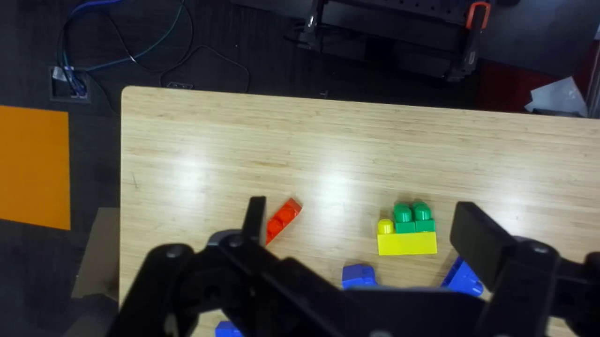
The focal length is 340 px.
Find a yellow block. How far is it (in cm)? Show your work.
Position in the image: (409, 244)
Opposite edges: (378, 244), (436, 242)
Size in the image = sqrt((436 - 378)^2 + (244 - 242)^2) = 58 px
True size: about 9.4 cm
Distance from the camera = focal length * true size / size in the image = 340 * 9.4 / 58 = 55.1 cm
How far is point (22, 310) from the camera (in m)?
1.98
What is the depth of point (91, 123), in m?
1.70
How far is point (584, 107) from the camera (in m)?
1.20
